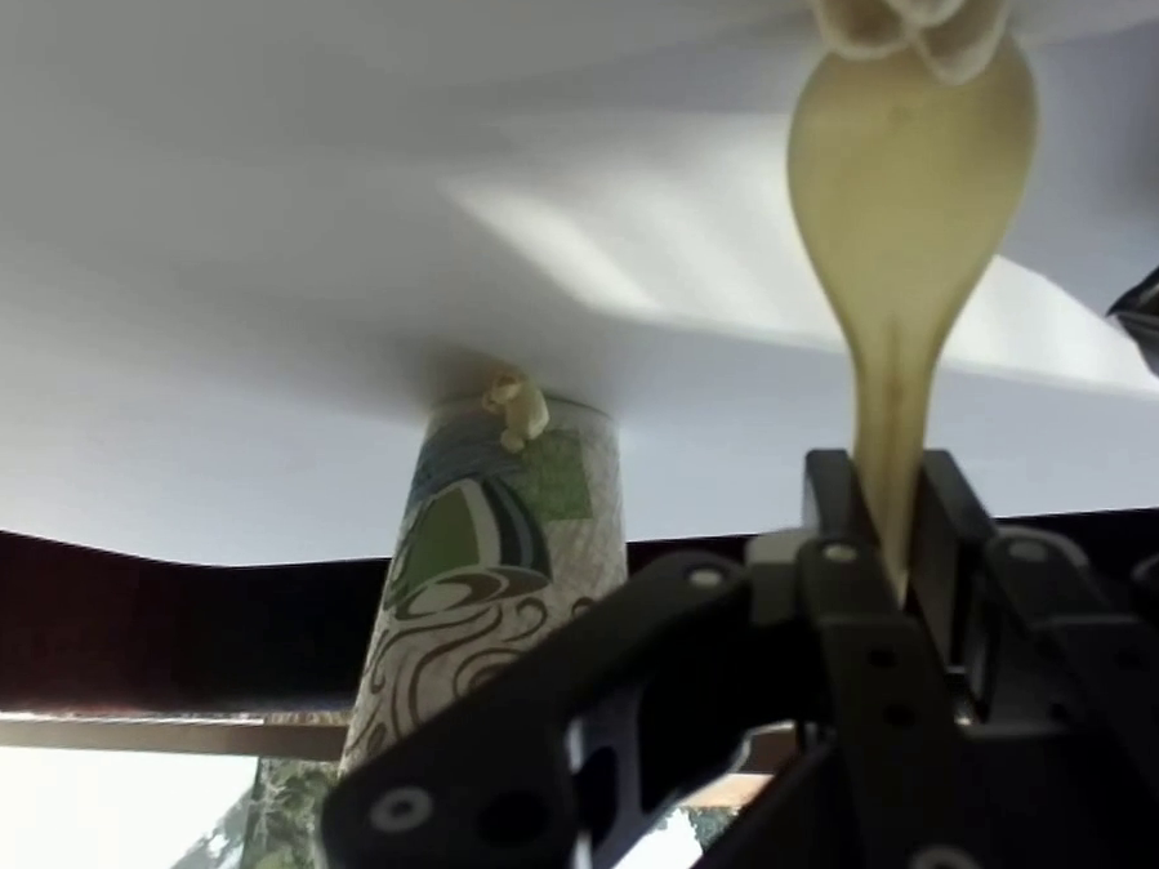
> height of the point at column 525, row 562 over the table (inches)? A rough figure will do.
The point at column 525, row 562 is 2 inches above the table.
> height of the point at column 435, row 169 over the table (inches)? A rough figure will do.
Measured up from the table, the point at column 435, row 169 is at 0 inches.
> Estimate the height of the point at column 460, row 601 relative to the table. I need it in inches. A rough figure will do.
Measured up from the table, the point at column 460, row 601 is at 2 inches.
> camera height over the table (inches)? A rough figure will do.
The camera is 4 inches above the table.
